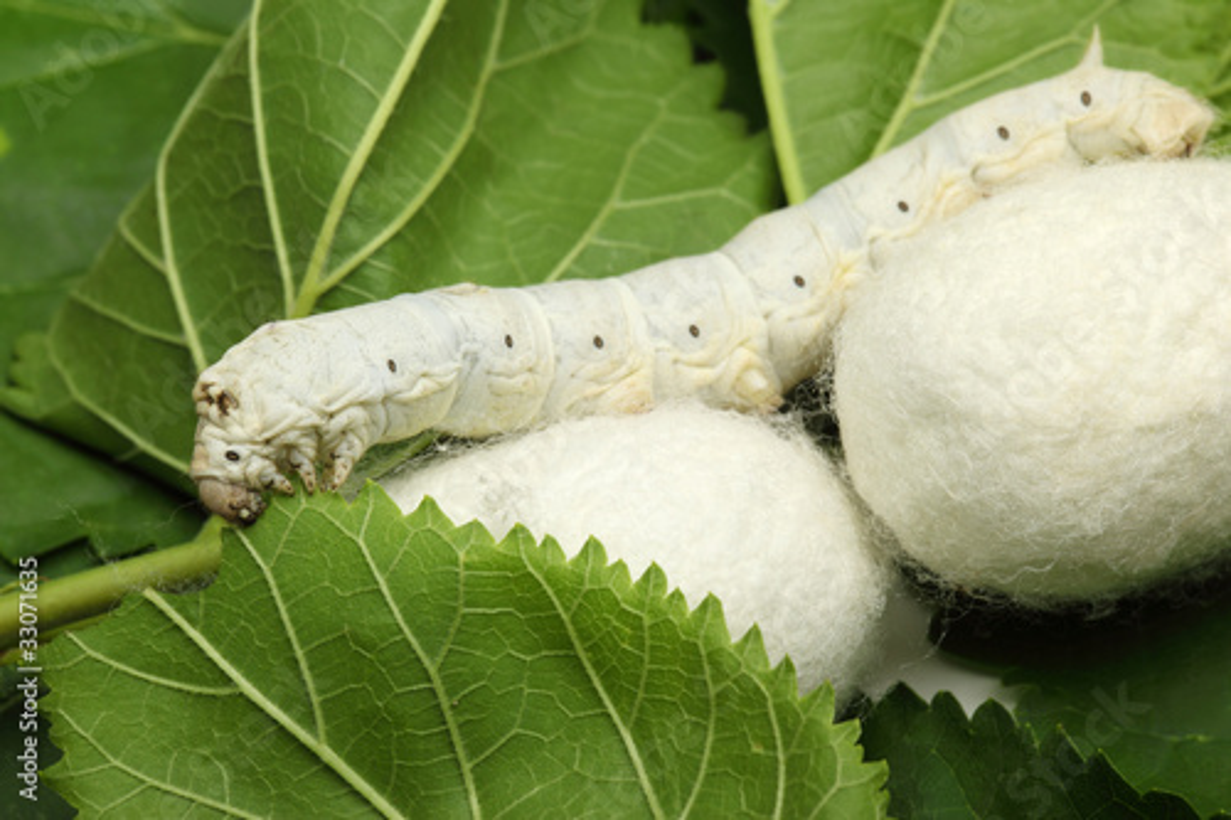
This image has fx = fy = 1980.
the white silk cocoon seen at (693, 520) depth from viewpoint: 4.9 inches.
